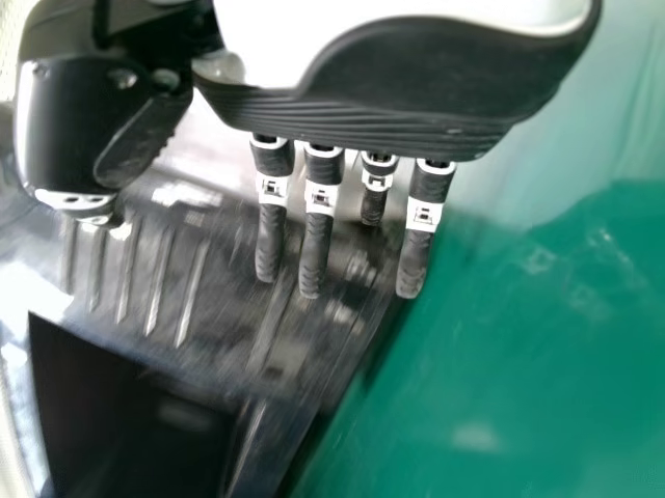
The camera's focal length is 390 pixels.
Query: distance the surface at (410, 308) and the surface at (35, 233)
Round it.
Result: Around 21 centimetres.
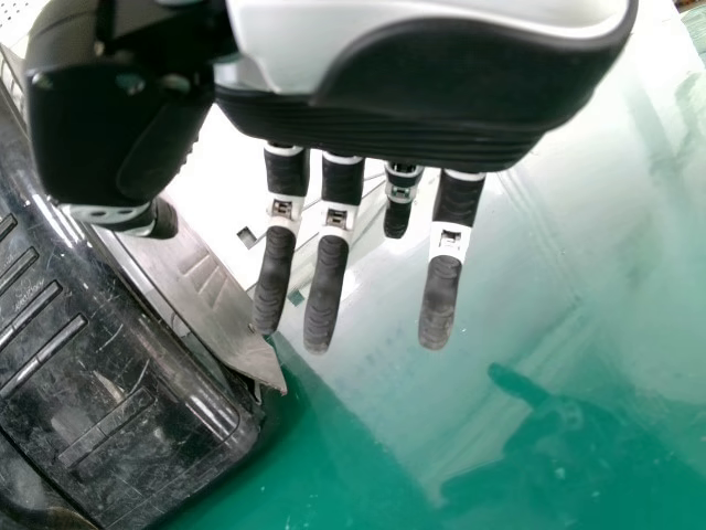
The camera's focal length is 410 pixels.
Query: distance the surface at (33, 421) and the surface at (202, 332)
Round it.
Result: Around 10 centimetres.
